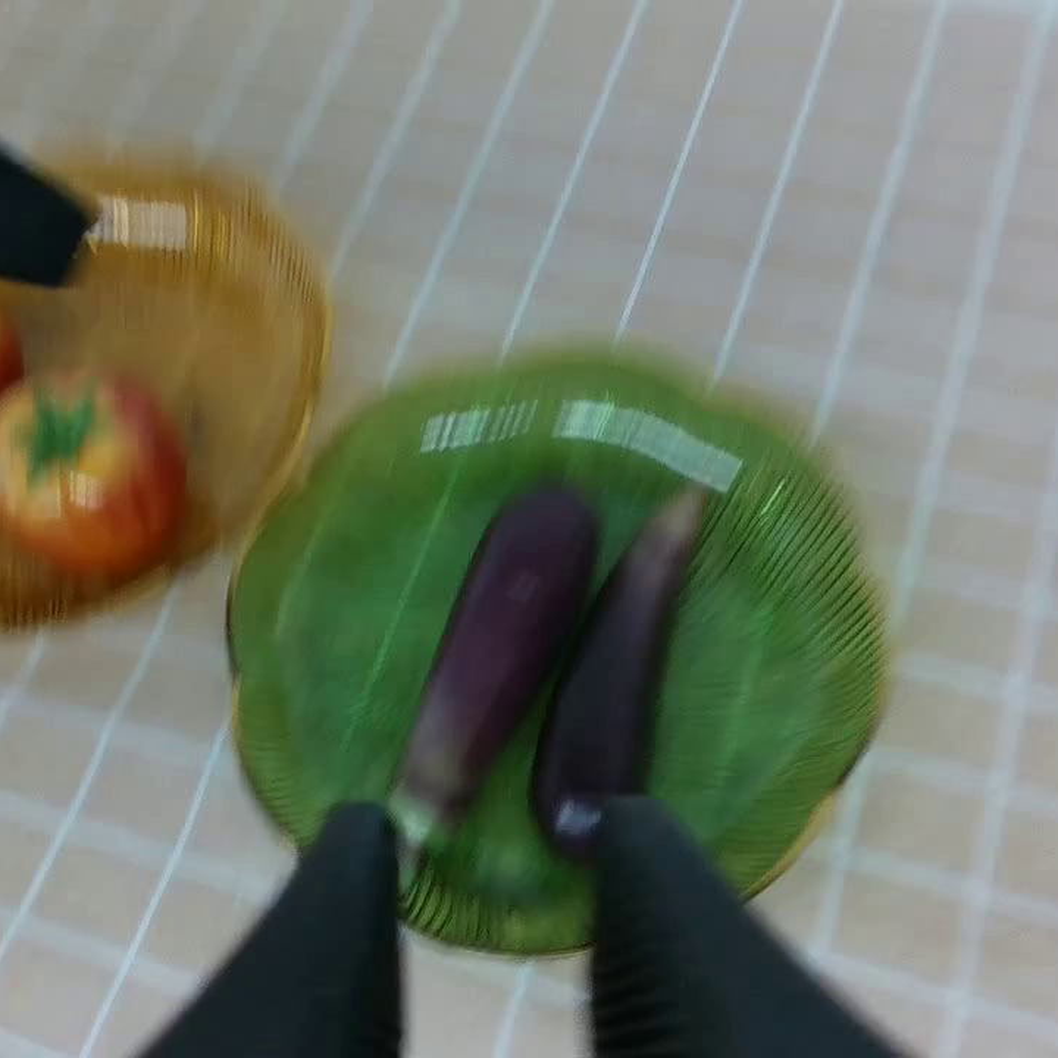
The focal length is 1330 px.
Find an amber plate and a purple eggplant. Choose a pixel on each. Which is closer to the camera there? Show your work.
Amber plate: pixel (194, 303), depth ≈ 53.6 cm
Purple eggplant: pixel (592, 744), depth ≈ 42.5 cm
Comparison: 42.5 < 53.6
Answer: purple eggplant
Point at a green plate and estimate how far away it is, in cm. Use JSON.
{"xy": [579, 416], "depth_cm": 50.2}
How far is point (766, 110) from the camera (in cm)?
54.8
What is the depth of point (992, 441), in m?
0.49
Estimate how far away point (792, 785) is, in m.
0.43
